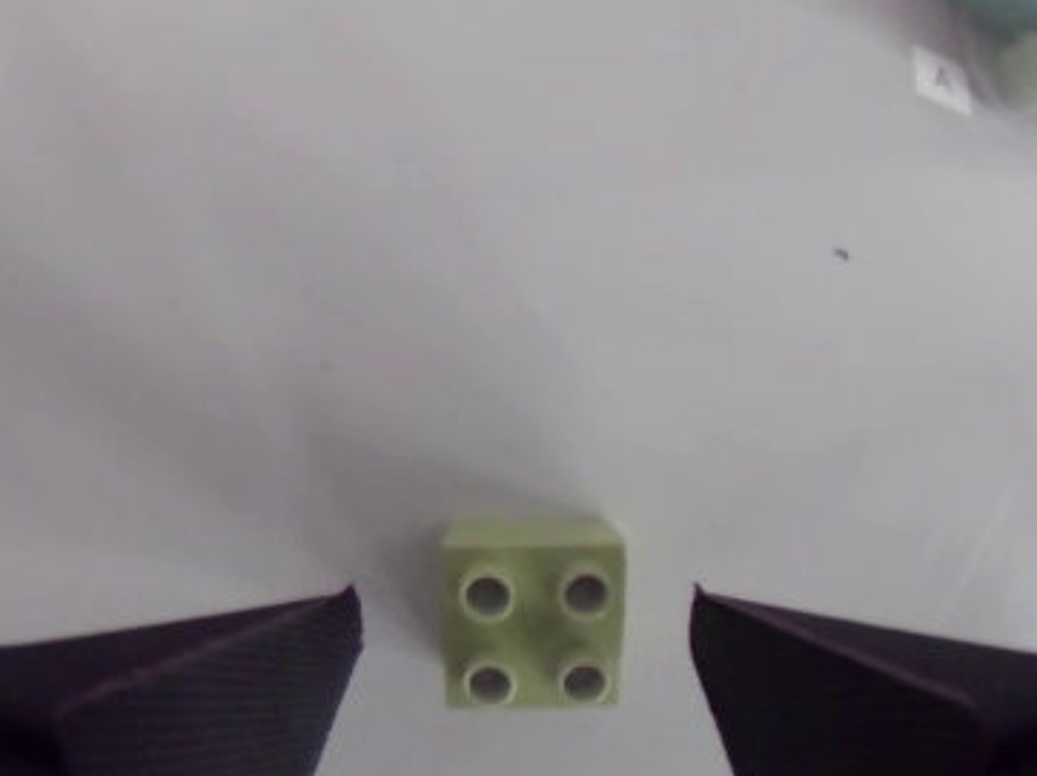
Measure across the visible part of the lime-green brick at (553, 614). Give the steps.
Physical size ≈ 3.0 cm
Opposite edges: (445, 614), (623, 614)
Size in the image = 623 − 445 = 178 px
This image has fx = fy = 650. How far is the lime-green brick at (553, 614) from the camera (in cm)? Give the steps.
Distance from the camera = focal length × physical size ÷ size in the image = 650 × 3.0 ÷ 178 = 11.0 cm
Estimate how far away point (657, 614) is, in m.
0.128
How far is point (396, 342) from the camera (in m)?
0.123
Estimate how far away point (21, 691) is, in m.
0.039
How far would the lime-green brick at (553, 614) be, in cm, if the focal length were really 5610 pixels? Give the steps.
Distance from the camera = focal length × physical size ÷ size in the image = 5610 × 3.0 ÷ 178 = 94.6 cm
